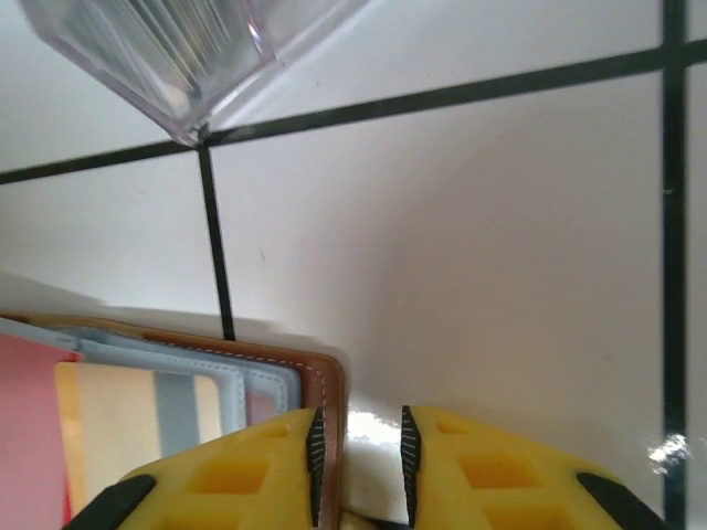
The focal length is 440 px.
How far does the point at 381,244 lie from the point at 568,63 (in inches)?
1.96

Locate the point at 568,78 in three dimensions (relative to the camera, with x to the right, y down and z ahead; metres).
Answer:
(0.040, -0.035, 0.080)

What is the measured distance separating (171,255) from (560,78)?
10.1cm

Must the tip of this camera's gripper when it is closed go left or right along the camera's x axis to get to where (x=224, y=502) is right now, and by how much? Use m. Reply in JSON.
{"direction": "left", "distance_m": 0.019}

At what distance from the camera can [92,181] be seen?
12.4 centimetres

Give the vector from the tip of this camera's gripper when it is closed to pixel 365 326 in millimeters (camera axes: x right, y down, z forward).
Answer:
(1, -21, 9)

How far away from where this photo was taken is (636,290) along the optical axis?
82 millimetres

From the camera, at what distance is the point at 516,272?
89 mm

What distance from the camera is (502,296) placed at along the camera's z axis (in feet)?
0.297

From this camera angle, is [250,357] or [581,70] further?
[250,357]

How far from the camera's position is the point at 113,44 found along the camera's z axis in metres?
0.113

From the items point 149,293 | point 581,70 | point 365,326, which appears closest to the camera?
point 581,70

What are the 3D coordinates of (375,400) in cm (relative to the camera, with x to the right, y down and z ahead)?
(0.5, 3.1, 10.4)

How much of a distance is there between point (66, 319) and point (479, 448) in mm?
129

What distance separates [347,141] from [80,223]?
0.087 m

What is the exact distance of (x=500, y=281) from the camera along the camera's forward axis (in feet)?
0.295

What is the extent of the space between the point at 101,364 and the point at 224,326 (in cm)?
3.8

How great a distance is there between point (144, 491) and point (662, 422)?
0.092 metres

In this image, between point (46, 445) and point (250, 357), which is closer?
point (250, 357)

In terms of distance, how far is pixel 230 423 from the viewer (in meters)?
0.108

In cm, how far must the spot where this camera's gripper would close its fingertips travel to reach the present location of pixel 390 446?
1.6

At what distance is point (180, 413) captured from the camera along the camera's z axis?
11.2 cm

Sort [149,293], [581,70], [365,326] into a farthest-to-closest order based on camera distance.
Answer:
[149,293], [365,326], [581,70]

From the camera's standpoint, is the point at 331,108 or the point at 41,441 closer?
the point at 331,108

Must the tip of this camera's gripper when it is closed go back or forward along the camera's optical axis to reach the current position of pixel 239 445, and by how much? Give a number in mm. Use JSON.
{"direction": "back", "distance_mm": 20}

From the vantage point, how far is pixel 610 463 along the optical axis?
88mm

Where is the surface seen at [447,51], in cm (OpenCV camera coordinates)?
(1.9, -4.4, 8.6)
